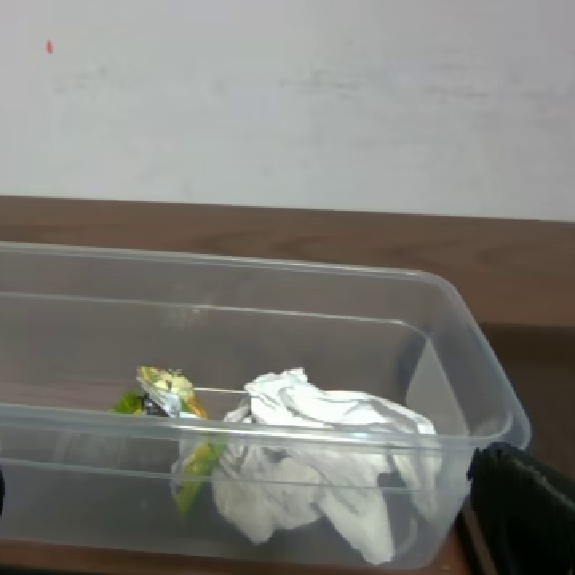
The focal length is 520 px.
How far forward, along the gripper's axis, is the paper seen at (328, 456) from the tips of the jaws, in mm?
Approximately 79 mm.
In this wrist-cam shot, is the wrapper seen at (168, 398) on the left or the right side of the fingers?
Going by the photo, left.
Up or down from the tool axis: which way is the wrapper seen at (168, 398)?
Shift down.
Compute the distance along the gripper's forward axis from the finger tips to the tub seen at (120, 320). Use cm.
Estimated 21.0 cm.
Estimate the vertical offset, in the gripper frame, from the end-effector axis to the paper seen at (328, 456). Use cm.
It's 7.2 cm down.
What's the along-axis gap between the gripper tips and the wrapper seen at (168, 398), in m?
Roughly 0.151 m ahead of the tips.
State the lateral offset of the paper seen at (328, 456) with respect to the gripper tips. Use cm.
Should be 3.6 cm right.
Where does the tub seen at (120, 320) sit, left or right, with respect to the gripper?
Going by the photo, left.
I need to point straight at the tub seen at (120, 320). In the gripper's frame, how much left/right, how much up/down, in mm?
The gripper should go 71 mm left and 87 mm down.
